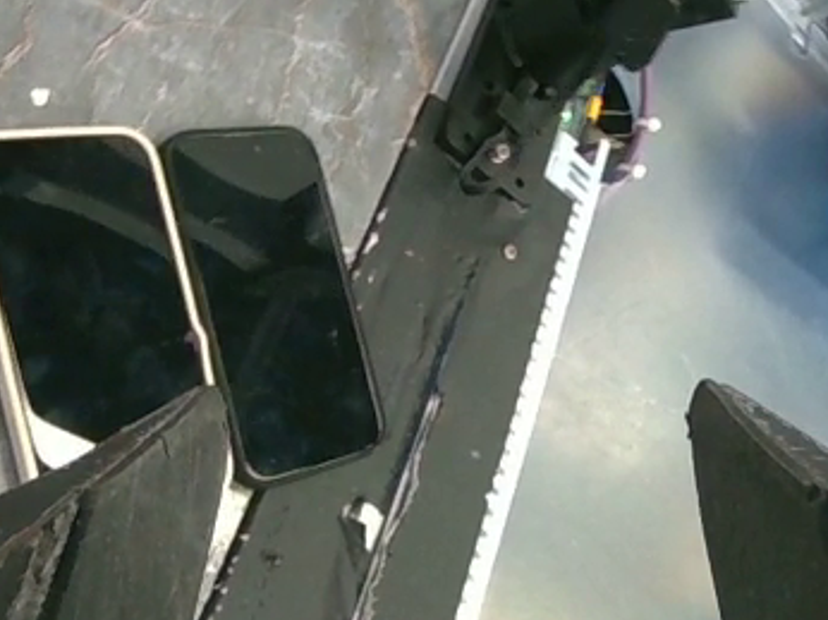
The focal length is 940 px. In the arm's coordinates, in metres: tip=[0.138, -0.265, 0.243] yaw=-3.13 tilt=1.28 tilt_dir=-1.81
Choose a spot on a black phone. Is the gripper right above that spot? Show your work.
Black phone: pixel (257, 231)
Spot straight below the gripper: (33, 498)
Error right in the picture ≈ 0.073 m
Error up in the picture ≈ 0.114 m
Picture right, in the arm's axes = (cos(yaw), sin(yaw)) = (cos(-3.13), sin(-3.13)) = (-1.000, -0.012)
Picture up, in the arm's axes = (-sin(yaw), cos(yaw)) = (0.012, -1.000)
Move = error right × picture right + error up × picture up = 0.073 × (-1.000, -0.012) + 0.114 × (0.012, -1.000) = (-0.072, -0.115) m
Goal = tip + move = (0.138, -0.265) + (-0.072, -0.115) = (0.066, -0.380) m
Distance to move = √((-0.072)² + (-0.115)²) = 0.136 m
Lined up (within 0.02 m)? 0.136 ≥ 0.02, so no
